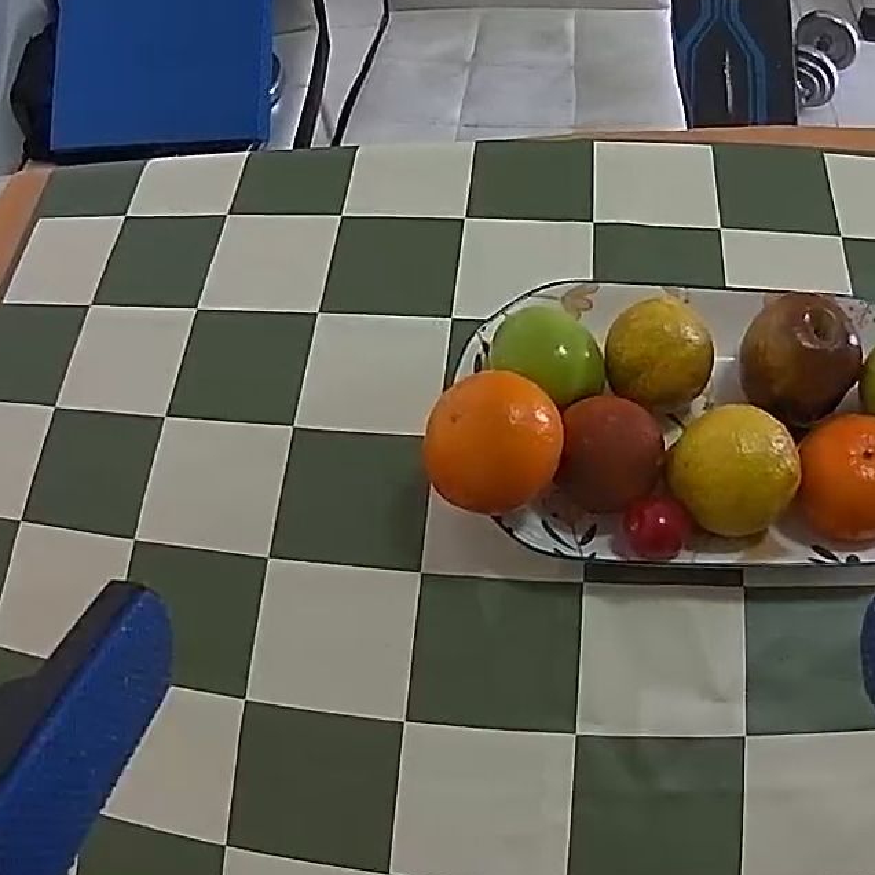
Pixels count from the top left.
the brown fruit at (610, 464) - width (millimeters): 45
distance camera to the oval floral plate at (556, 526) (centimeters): 39.3
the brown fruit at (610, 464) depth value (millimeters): 367
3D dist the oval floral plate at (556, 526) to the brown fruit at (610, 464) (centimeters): 4.8
